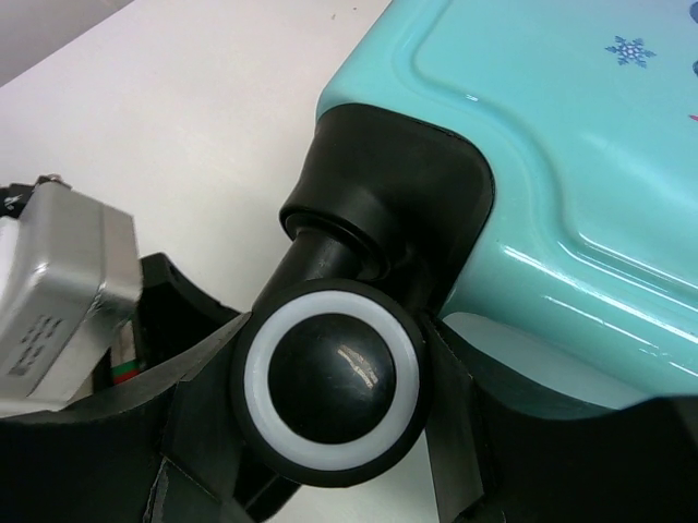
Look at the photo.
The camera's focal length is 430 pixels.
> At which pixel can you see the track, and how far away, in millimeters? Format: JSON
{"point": null, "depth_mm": null}
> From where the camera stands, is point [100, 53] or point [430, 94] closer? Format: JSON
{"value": "point [430, 94]"}
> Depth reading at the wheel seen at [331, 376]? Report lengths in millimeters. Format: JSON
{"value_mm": 113}
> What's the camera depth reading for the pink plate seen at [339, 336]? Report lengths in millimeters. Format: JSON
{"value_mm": null}
